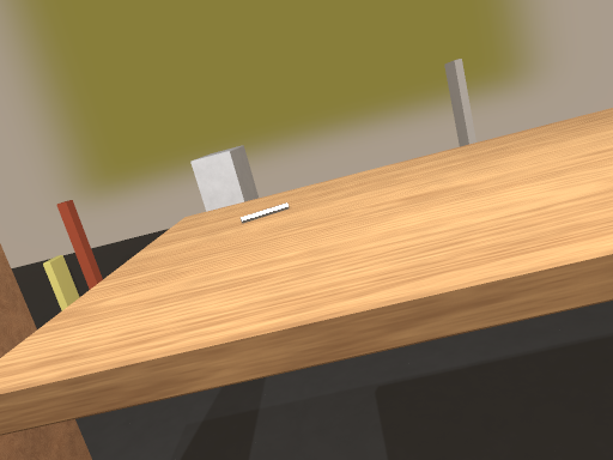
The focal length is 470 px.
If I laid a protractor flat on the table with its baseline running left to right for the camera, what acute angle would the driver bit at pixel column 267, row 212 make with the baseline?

18 degrees

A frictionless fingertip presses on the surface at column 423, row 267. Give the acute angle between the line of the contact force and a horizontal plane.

90 degrees

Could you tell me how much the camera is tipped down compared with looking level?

13 degrees

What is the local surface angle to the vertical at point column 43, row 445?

0 degrees

